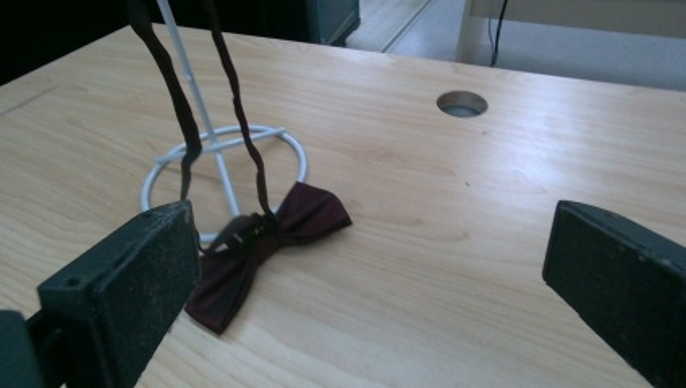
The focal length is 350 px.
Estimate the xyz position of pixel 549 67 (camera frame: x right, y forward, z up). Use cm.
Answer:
(97.0, 163.7, 59.4)

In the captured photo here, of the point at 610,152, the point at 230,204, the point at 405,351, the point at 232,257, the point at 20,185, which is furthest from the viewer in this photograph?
the point at 20,185

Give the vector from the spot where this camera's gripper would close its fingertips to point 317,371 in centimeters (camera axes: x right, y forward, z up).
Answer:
(-2.2, 7.4, -8.8)

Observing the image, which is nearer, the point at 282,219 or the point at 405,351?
the point at 405,351

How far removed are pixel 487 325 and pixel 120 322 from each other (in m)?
0.19

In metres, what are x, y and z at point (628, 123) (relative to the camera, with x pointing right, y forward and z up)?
(0.253, 0.309, 0.062)

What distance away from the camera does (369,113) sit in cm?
34.7

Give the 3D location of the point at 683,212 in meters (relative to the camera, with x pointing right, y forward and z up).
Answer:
(0.234, 0.240, -0.013)

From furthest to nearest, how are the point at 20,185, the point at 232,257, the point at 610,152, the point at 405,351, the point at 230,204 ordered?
the point at 20,185
the point at 610,152
the point at 230,204
the point at 232,257
the point at 405,351

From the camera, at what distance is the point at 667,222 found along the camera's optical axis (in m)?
0.23

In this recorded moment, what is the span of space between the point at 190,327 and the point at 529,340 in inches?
7.59

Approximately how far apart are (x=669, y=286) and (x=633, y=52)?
2.19 metres

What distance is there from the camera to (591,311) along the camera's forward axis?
7.8 cm

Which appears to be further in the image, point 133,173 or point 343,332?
point 133,173

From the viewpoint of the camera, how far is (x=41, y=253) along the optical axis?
0.25 metres

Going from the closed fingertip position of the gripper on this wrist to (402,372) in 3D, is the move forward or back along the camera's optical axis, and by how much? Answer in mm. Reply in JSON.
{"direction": "forward", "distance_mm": 71}

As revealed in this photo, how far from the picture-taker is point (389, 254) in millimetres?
234

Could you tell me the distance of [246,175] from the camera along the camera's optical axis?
0.30 meters

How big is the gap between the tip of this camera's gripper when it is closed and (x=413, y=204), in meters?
0.16

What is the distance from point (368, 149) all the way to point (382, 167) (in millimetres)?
26

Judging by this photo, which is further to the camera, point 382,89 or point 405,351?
point 382,89

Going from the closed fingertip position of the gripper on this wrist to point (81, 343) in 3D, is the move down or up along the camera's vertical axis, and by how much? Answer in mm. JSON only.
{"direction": "down", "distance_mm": 17}

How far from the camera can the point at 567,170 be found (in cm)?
27.5

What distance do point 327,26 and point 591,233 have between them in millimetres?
1924

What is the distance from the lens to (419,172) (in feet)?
0.94

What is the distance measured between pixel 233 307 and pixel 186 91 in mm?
295

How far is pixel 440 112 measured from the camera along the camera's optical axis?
34.2cm
